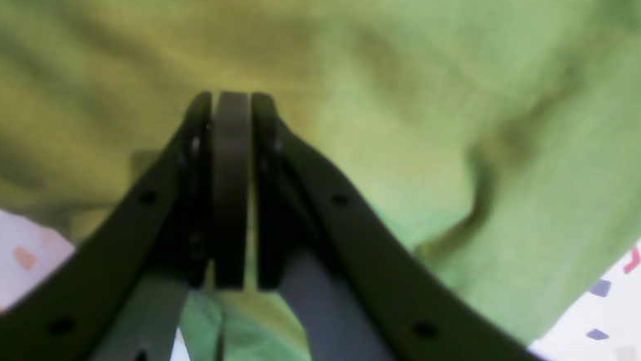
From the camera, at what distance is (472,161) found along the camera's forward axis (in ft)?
0.541

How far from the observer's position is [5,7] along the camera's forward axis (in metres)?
0.126

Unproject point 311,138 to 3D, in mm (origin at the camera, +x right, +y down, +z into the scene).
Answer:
(-4, -14, 153)

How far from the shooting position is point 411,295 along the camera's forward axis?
0.067 meters

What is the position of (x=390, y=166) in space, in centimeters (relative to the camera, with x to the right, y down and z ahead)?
(2.3, -0.5, 15.9)

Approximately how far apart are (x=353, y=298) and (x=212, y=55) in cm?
10.2

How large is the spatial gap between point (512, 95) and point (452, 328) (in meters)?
0.119

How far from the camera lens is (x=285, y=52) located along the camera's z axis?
14.5 cm

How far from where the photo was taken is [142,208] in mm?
75

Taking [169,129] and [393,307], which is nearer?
[393,307]

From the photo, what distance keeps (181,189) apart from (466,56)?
4.39 inches

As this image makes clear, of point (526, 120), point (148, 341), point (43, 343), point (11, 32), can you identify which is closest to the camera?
point (43, 343)

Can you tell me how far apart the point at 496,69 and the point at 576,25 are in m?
0.028

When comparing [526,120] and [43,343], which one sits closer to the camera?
[43,343]

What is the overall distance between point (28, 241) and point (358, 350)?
5.22 inches

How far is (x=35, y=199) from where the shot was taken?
5.55 inches

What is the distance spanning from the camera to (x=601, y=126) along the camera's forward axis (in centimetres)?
16.8

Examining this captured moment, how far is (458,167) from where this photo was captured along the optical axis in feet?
0.539

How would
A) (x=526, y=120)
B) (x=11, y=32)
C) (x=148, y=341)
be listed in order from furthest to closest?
(x=526, y=120) → (x=11, y=32) → (x=148, y=341)

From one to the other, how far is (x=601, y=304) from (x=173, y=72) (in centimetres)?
17.4

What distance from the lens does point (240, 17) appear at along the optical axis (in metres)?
0.140

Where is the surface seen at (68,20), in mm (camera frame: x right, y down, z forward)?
(-80, -51, 131)
